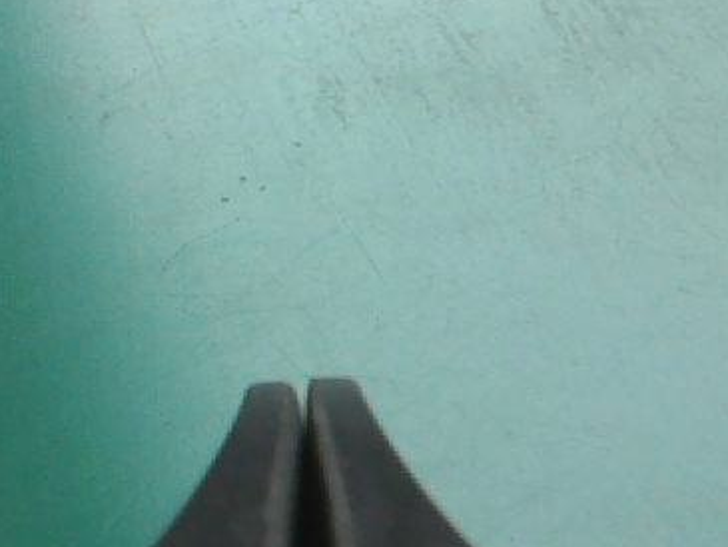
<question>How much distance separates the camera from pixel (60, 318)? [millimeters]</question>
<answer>369</answer>
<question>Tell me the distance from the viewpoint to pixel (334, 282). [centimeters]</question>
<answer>37.4</answer>
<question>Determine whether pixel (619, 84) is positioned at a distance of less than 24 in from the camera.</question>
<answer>Yep.</answer>
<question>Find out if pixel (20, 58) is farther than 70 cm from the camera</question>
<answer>Nope.</answer>
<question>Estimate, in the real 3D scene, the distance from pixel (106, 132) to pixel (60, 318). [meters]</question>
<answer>0.099</answer>
